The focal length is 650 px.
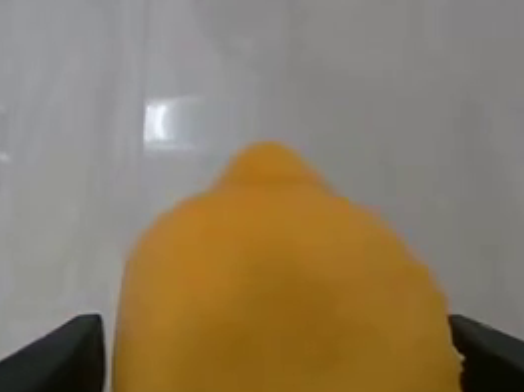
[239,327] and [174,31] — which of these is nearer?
[239,327]

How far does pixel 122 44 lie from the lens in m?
0.149

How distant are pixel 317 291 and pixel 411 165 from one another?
6.6 centimetres

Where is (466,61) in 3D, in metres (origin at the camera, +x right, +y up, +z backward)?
(0.044, 0.029, -0.147)

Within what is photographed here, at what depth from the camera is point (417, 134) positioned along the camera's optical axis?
139mm

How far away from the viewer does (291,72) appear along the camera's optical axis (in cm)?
14.6

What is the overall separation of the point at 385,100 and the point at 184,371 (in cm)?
8.8

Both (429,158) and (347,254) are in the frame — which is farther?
(429,158)

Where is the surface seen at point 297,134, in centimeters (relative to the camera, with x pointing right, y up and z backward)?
(0.7, 1.3, -13.9)

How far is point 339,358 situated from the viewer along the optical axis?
0.074 meters

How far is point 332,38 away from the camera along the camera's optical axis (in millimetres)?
149

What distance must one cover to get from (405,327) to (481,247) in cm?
5.6

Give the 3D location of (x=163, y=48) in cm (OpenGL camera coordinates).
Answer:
(-2.3, 3.3, -14.9)

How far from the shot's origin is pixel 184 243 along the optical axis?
0.081m

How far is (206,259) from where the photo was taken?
7.9cm

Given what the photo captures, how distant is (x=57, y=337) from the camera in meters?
0.092

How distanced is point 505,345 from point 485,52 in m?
0.077

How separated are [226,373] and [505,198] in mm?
82

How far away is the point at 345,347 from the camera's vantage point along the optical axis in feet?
0.245

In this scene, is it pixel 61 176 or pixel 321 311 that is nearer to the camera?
pixel 321 311

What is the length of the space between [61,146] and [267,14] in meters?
0.056
